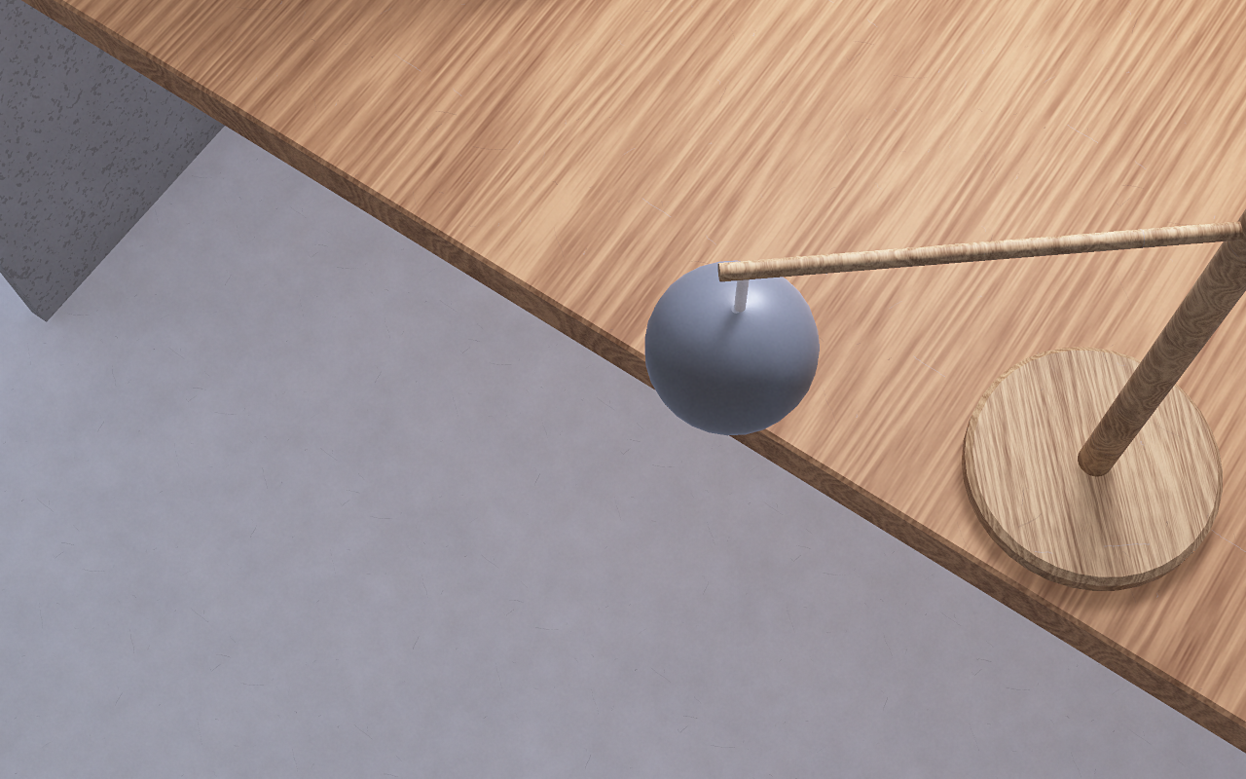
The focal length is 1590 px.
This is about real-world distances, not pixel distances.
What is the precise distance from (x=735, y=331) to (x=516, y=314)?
1.108 m

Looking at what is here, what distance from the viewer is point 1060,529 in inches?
27.35

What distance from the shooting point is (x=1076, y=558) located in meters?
0.689

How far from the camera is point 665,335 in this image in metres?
0.539

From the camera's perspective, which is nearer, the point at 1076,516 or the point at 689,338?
the point at 689,338

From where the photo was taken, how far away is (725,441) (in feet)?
5.136

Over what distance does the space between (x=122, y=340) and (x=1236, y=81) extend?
1160mm

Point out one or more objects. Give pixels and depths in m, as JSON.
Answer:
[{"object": "ball", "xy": [731, 352], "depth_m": 0.528}]

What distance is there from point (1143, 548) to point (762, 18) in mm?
329

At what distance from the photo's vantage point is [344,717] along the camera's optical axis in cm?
146.2

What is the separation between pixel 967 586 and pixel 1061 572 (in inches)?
32.81

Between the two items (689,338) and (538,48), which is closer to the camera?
(689,338)

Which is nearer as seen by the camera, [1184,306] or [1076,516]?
[1184,306]

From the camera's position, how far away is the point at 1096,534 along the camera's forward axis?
69.4cm

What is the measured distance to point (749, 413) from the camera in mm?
538

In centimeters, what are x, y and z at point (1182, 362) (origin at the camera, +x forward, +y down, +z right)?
(59.3, -1.0, 20.8)

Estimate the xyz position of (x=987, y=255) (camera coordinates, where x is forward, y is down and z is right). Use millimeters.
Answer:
(508, -43, 116)

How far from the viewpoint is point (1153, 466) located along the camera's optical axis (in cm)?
70.6
